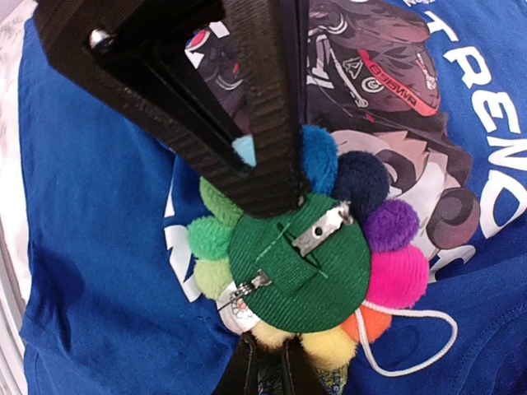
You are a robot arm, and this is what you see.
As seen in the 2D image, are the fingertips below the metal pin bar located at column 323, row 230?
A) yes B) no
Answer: A
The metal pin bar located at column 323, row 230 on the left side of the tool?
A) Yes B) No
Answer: B
